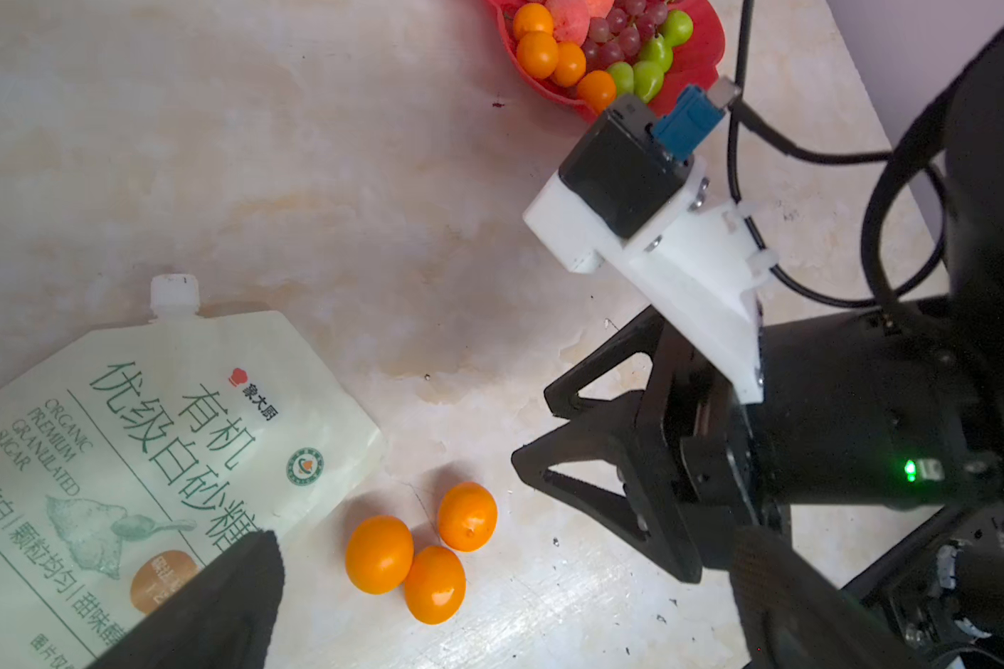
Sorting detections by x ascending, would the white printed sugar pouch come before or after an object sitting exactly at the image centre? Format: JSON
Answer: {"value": "before"}
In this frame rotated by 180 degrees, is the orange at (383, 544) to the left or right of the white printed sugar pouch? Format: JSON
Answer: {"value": "left"}
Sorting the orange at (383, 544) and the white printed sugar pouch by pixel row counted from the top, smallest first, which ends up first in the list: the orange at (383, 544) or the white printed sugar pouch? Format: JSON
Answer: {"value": "the white printed sugar pouch"}
